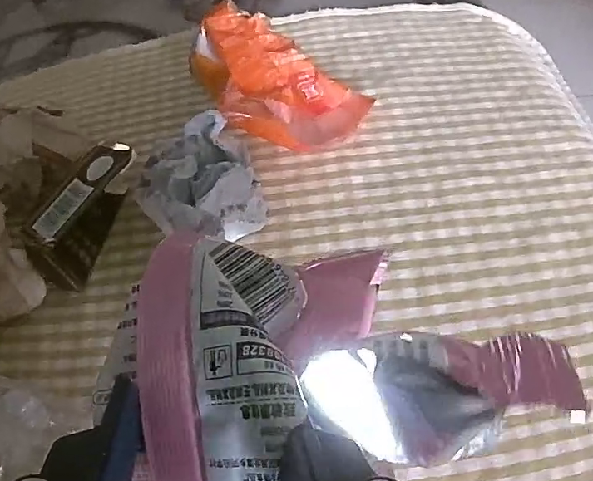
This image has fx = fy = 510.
1. What's the depth to the orange bag located at column 269, row 85 in centimeters? Use a full sentence.
The depth of the orange bag located at column 269, row 85 is 24.1 centimeters.
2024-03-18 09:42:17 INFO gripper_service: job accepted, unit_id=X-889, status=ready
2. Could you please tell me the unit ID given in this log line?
X-889
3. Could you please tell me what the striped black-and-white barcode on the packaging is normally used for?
It is scanned to identify the product, usually at a checkout.
4. Range to pixel column 278, row 255 in centimeters? Use a full sentence.
The camera sees pixel column 278, row 255 at a depth of 24.9 centimeters.
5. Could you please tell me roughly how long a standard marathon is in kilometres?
About 42.2 kilometres
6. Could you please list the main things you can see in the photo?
Crumpled wrappers, a dark box, crumpled paper, checked cloth
7. between the point located at column 78, row 210 and the pink foil wrapper located at column 219, row 351 which is further from camera
Use a full sentence.
Looking at the point located at column 78, row 210 and the pink foil wrapper located at column 219, row 351, the one further back is the point located at column 78, row 210.
8. Tell me the distance from the camera to pixel column 281, row 453. I need it in centimeters. Use a full sentence.
From the viewpoint of this photo, pixel column 281, row 453 is 10.4 centimeters away.
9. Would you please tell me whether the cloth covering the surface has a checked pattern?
Yes, it does.
